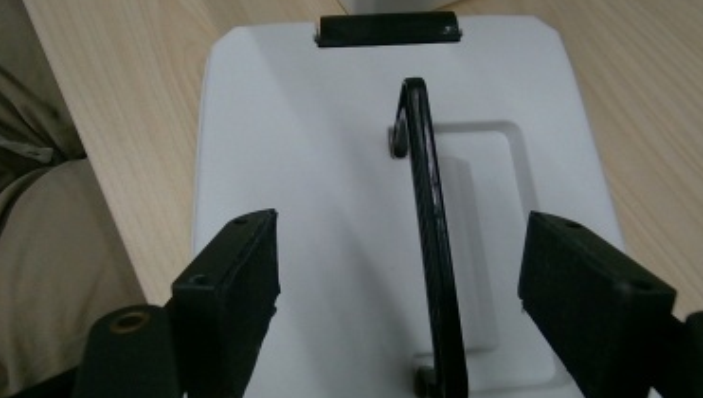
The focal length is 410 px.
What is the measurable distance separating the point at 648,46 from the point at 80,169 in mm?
412

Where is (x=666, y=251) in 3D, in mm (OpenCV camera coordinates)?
(154, 26, 197)

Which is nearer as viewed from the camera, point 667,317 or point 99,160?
point 667,317

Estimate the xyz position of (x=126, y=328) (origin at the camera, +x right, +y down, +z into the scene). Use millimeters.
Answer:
(-36, 21, 66)

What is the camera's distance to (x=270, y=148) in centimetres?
17.9

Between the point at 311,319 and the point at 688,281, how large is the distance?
181mm

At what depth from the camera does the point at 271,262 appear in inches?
3.98

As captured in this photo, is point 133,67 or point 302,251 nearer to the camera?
point 302,251

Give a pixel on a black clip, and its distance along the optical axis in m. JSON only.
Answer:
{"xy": [387, 27], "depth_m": 0.199}

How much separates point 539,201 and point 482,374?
0.247ft

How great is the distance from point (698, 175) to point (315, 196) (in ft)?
0.66

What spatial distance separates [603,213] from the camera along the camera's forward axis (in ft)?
0.57

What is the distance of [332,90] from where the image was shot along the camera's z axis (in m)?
0.19

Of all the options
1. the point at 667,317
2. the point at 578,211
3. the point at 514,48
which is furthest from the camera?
the point at 514,48

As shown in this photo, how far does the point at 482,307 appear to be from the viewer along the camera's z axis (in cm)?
16.1

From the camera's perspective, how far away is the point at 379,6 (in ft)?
0.69

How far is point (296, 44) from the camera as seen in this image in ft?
0.64

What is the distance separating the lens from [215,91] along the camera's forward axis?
7.42 inches
